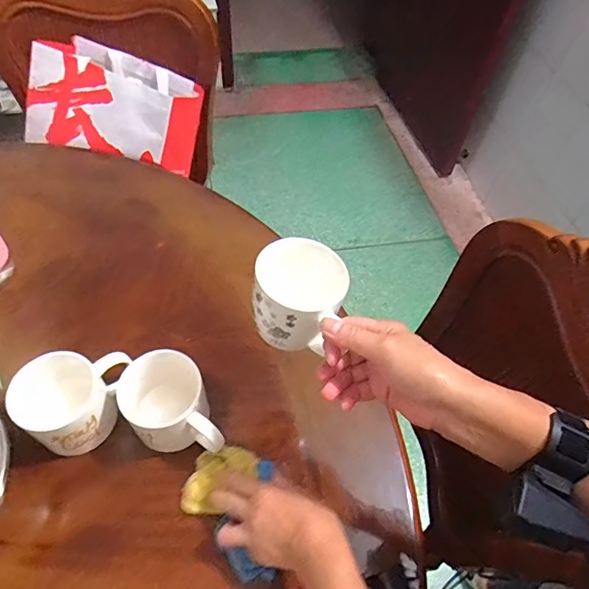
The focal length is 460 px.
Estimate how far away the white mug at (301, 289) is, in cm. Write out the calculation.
Opposite edges: (301, 237), (301, 350)
Physical size ≈ 10.5 cm
Apparent size = 350 − 237 = 113 px
Depth = focal length × physical size / apparent size = 460 × 10.5 / 113 = 42.7 cm
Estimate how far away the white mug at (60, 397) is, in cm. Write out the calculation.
Opposite edges: (5, 405), (117, 405)
Physical size ≈ 13.2 cm
Apparent size = 117 − 5 = 112 px
Depth = focal length × physical size / apparent size = 460 × 13.2 / 112 = 54.2 cm
